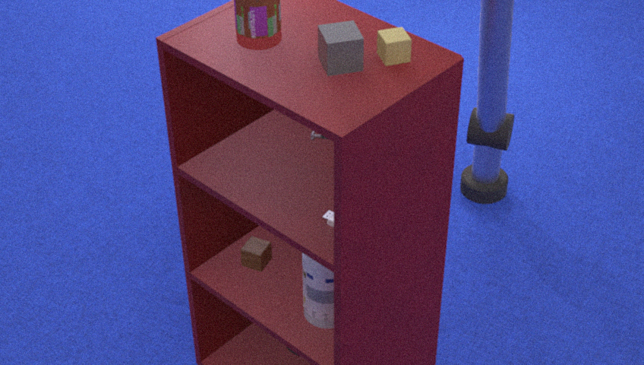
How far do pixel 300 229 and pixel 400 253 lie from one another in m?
0.13

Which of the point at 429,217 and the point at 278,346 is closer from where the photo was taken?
the point at 429,217

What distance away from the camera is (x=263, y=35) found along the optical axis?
112.8 centimetres

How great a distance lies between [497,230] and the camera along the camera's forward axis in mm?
1734

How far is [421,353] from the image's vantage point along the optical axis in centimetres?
138.4

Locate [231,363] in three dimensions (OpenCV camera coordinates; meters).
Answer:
(-0.133, 0.264, 1.491)

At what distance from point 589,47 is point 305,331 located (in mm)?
1186

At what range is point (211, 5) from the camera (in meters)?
2.35

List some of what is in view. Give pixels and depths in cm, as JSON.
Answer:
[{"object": "block", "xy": [256, 253], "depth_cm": 136.4}]

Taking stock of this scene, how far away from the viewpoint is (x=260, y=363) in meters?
1.49

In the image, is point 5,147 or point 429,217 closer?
point 429,217

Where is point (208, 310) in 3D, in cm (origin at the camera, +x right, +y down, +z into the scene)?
(-16.2, 18.3, 145.1)

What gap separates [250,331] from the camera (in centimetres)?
154.0

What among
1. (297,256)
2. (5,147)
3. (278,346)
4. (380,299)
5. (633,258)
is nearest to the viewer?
(380,299)

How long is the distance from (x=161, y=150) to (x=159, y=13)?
0.53m

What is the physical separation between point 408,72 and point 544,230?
2.372ft

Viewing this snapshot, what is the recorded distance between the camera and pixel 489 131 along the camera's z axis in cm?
170.2

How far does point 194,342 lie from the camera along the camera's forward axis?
1.48 m
